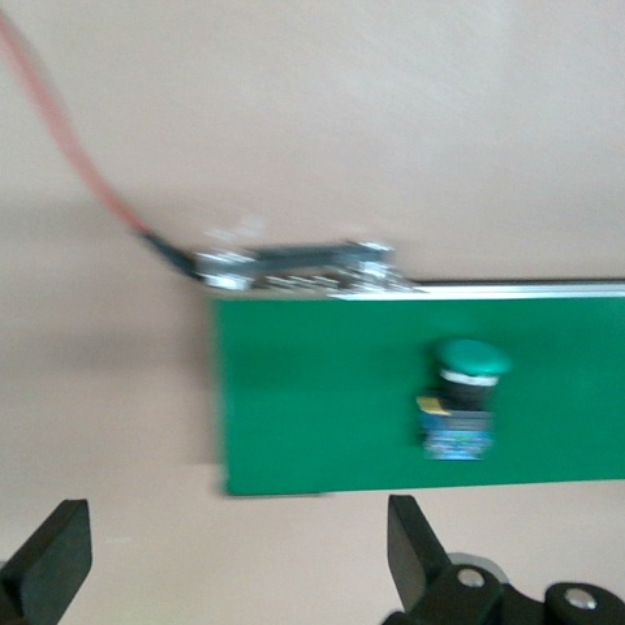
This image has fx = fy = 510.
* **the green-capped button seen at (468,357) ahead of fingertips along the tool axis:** 0.17m
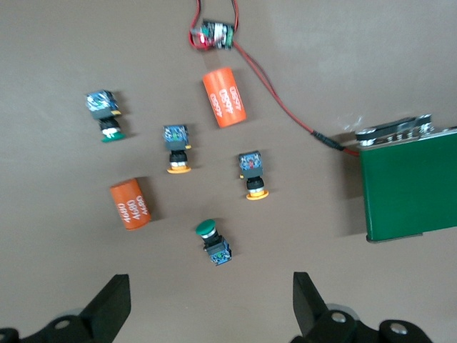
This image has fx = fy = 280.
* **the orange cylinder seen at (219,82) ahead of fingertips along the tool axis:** 0.26m
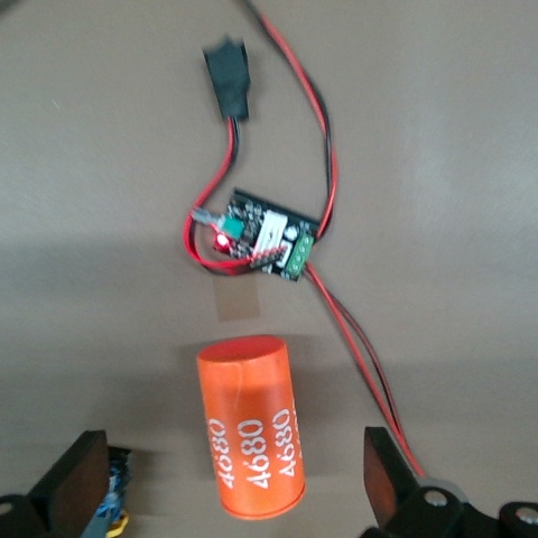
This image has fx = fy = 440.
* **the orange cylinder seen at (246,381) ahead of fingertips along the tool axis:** 0.04m
